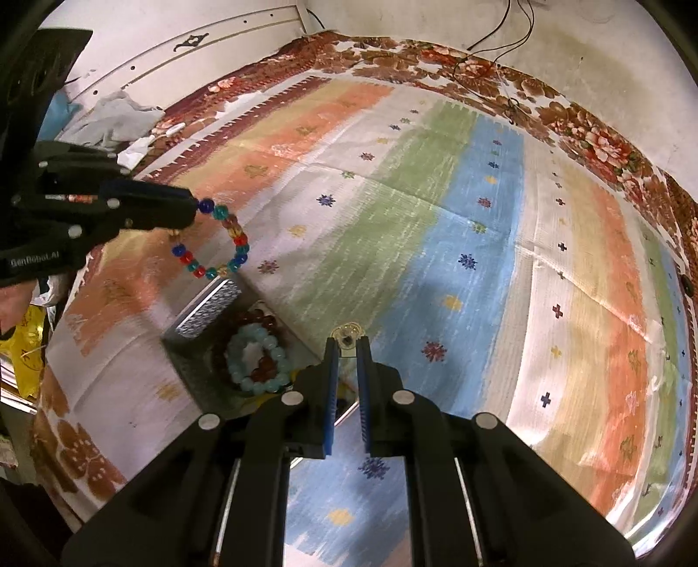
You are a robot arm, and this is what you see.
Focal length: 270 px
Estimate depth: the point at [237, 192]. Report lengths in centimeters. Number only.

34.1

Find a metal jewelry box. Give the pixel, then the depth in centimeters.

[204, 314], 20.4 centimeters

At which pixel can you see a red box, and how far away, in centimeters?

red box not found

